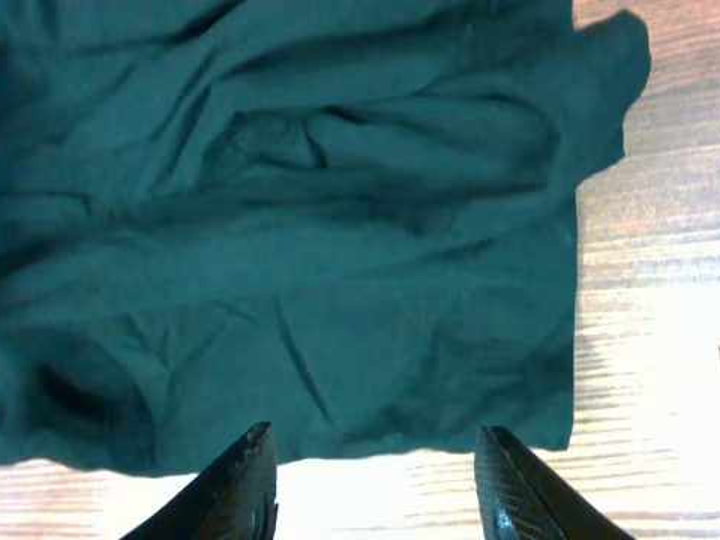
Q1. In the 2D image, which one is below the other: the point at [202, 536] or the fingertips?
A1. In the 2D image, the point at [202, 536] is below the fingertips.

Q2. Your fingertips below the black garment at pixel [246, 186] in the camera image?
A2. Yes.

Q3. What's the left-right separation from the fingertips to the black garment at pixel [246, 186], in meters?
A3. Around 0.087 meters to the left.

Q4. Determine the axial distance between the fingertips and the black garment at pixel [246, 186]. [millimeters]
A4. Close to 217 millimeters.

